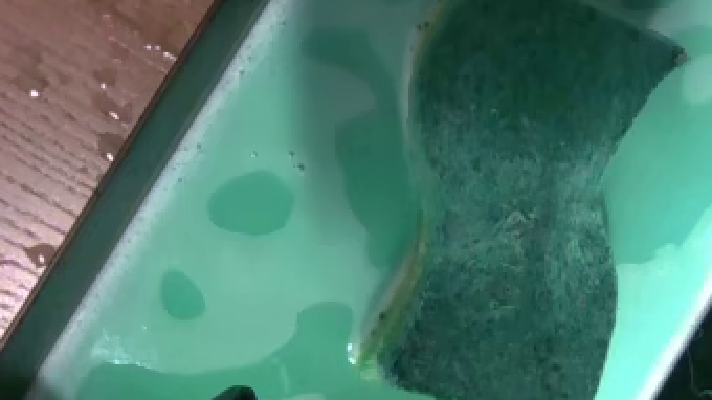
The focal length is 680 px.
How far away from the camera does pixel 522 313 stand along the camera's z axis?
0.177 metres

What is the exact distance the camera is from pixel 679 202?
21.2cm

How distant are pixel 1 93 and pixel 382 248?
0.105m

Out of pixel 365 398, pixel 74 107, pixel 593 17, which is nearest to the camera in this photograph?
pixel 593 17

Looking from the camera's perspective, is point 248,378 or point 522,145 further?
point 248,378

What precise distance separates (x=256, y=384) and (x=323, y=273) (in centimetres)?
3.7

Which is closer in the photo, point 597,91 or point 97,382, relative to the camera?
point 597,91

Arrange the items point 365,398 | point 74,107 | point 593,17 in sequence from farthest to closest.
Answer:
point 365,398 > point 74,107 > point 593,17

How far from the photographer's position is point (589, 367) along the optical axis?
185 mm

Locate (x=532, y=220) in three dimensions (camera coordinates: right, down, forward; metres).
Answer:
(0.046, 0.006, 0.173)

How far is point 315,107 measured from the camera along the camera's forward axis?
0.627 ft

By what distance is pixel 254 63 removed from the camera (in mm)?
187

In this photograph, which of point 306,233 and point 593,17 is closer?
point 593,17

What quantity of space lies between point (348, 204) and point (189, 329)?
55 millimetres

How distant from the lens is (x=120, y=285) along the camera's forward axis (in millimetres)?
192

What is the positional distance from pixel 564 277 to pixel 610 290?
0.019 m

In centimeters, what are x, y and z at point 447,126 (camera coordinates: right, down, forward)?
(2.4, -1.9, 17.3)

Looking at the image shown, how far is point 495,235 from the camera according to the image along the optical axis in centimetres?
17.4

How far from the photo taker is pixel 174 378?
7.85 inches

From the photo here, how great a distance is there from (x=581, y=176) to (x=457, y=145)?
0.034 m

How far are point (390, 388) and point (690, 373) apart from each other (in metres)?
0.102

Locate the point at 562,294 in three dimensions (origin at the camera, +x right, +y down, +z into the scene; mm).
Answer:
(56, 26, 180)

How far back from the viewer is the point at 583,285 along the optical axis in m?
0.183
